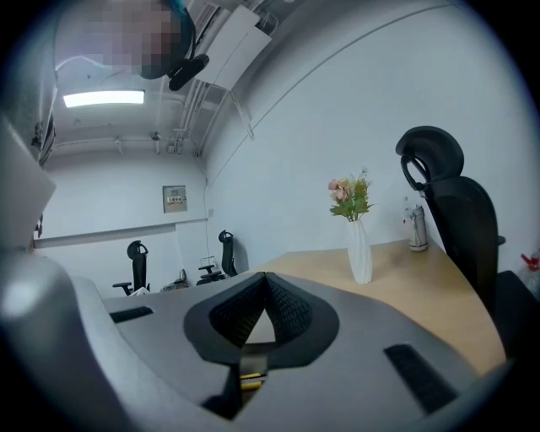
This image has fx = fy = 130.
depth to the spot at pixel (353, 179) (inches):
13.3
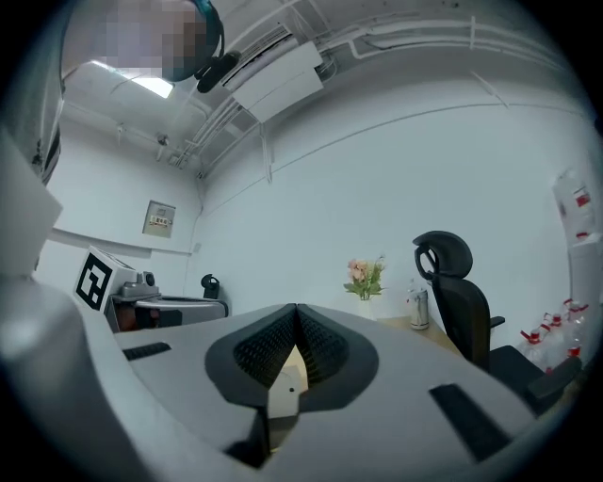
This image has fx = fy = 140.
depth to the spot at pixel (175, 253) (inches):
73.0
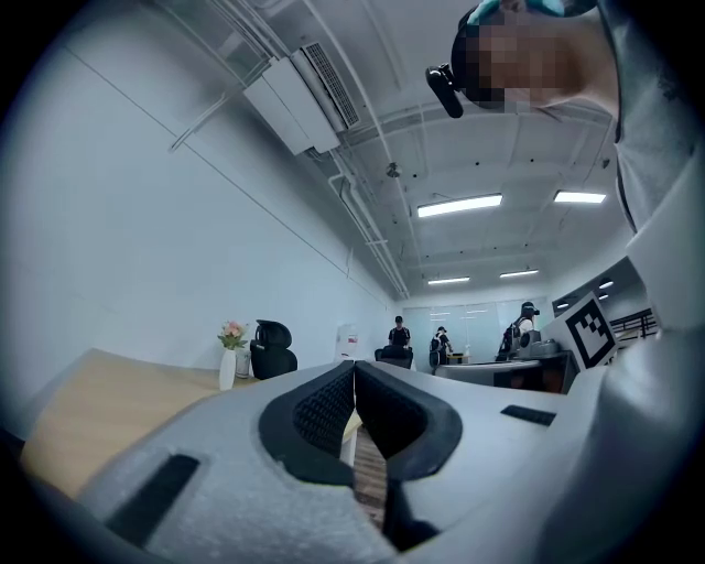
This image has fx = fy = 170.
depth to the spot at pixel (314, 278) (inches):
79.3
